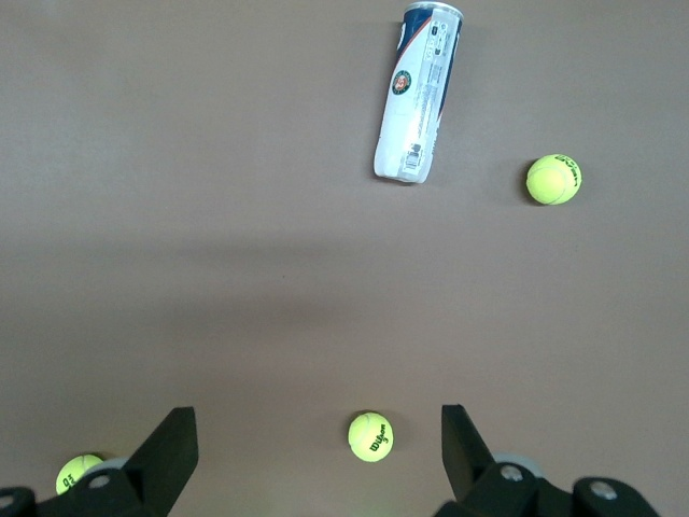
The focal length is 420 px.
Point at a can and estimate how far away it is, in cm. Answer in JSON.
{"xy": [432, 26], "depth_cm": 50.0}
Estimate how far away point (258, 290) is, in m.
0.63
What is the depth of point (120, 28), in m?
0.57
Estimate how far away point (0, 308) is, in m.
0.64
